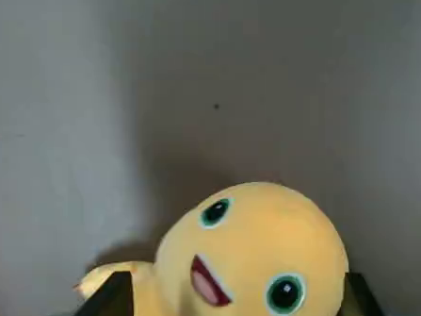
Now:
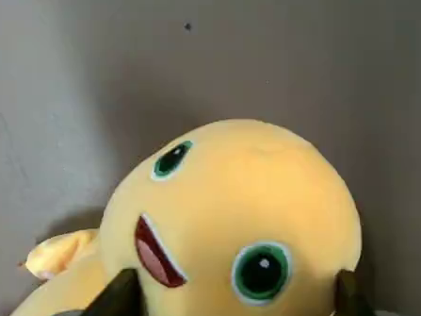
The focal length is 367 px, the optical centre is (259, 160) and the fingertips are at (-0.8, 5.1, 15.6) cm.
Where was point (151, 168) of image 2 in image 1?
[198, 217]
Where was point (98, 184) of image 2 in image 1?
[140, 222]
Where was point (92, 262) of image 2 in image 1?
[145, 287]
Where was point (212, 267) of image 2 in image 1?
[250, 292]
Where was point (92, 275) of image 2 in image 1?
[145, 297]
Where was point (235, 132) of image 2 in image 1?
[264, 194]
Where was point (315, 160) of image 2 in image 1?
[318, 216]
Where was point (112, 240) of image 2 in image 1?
[169, 271]
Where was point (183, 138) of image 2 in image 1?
[220, 195]
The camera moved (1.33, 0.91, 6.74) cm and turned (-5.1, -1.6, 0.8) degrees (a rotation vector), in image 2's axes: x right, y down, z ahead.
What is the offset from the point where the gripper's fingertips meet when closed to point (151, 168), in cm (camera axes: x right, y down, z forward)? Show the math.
In image 1: (198, 217)
Lens distortion: small
With the camera's turn undone = (198, 217) rotated by (5.1, 1.6, -0.8) degrees = (210, 185)
Shift in x = 210 - 151 = 59 px
Pixels from centre = 210 - 259 = -49 px
Depth = (focal length · move right - pixels from centre · move ahead) / shift = (367 · 1.33 - (-49) · 6.74) / 59 = (488.11 - (-330.26)) / 59 = 818.37 / 59 = 13.9 cm
Right of the camera = (x - centre x) · depth / focal length = (151 - 259) · 13.9 / 367 = -4.1 cm
Down from the camera = (y - centre y) · depth / focal length = (168 - 160) · 13.9 / 367 = 0.3 cm
Offset = (right, down, depth) - fingertips = (-4.1, 0.3, 13.9) - (-0.8, 5.1, 15.6) = (-3.3, -4.8, -1.7) cm
Between the fingers? no
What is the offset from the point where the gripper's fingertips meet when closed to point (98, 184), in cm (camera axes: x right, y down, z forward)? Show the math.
In image 1: (140, 222)
Lens distortion: small
With the camera's turn undone = (140, 222) rotated by (5.1, 1.6, -0.8) degrees = (153, 190)
Shift in x = 153 - 98 = 55 px
Pixels from centre = 153 - 259 = -106 px
Depth = (focal length · move right - pixels from centre · move ahead) / shift = (367 · 1.33 - (-106) · 6.74) / 55 = (488.11 - (-714.44)) / 55 = 1202.55 / 55 = 21.9 cm
Right of the camera = (x - centre x) · depth / focal length = (98 - 259) · 21.9 / 367 = -9.6 cm
Down from the camera = (y - centre y) · depth / focal length = (184 - 160) · 21.9 / 367 = 1.4 cm
Offset = (right, down, depth) - fingertips = (-9.6, 1.4, 21.9) - (-0.8, 5.1, 15.6) = (-8.8, -3.7, 6.3) cm
Between the fingers? no
